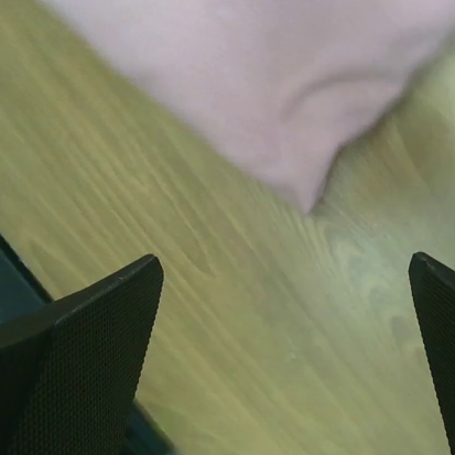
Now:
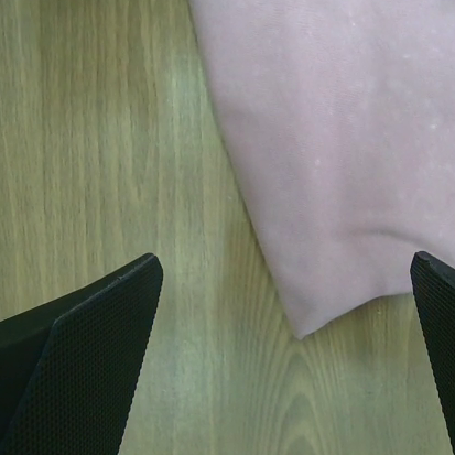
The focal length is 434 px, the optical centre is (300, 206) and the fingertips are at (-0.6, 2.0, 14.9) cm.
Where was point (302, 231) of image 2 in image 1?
[250, 133]
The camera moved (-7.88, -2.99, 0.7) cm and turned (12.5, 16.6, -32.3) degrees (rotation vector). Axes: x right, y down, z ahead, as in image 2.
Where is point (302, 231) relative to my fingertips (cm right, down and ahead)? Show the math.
In image 1: (250, 133)
Lens distortion: small
With the camera's turn undone = (250, 133) rotated by (-12.5, -16.6, 32.3) degrees = (147, 170)
Disparity in x = 147 - 302 = -155 px
Pixels from centre = 147 - 300 = -153 px
Depth = (focal length * move right - pixels from centre * move ahead) / disparity = (434 * (-7.88) - (-153) * 0.7) / (-155) = (-3419.92 - (-107.1)) / (-155) = -3312.82 / (-155) = 21.4 cm
Right of the camera = (x - centre x) * depth / focal length = (302 - 300) * 21.4 / 434 = 0.1 cm
Down from the camera = (y - centre y) * depth / focal length = (231 - 206) * 21.4 / 434 = 1.2 cm
From the fingertips = (right, down, depth) - fingertips = (0.1, 1.2, 21.4) - (-0.6, 2.0, 14.9) = (0.7, -0.8, 6.5) cm
Between the fingers? no
